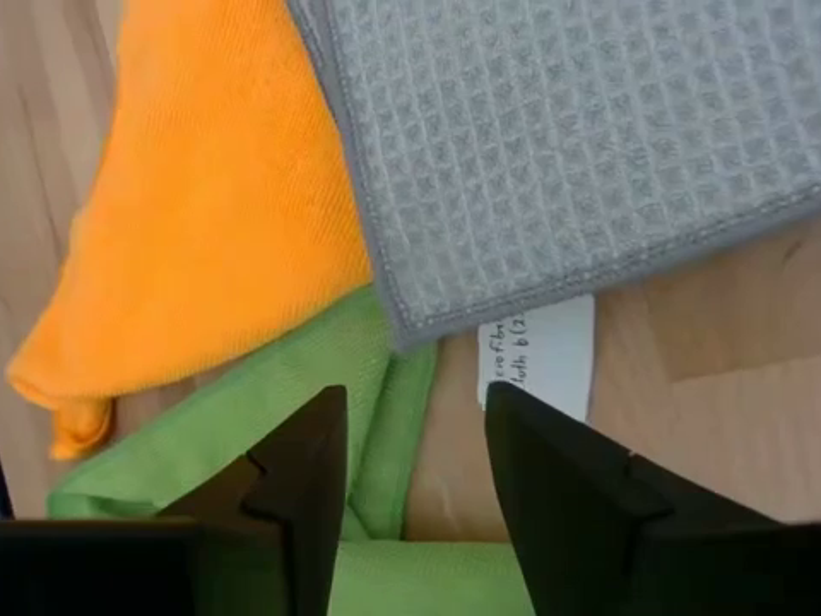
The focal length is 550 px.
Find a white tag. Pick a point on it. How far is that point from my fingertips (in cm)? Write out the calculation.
Where the fingertips would meet: at (415, 405), depth ~ 10.9 cm
White tag: at (536, 353), depth ~ 17.7 cm
Ahead = object depth - fingertip depth = 17.7 - 10.9 = 6.8 cm
Right of the fingertips ~ 4.5 cm
Down from the fingertips ~ -0.5 cm
Straight-line distance = sqrt(ahead**2 + right**2 + down**2) = sqrt(6.8**2 + 4.5**2 + (-0.5)**2) = 8.2 cm
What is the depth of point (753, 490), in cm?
15.2
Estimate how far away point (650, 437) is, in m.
0.164
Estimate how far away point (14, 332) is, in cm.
31.9
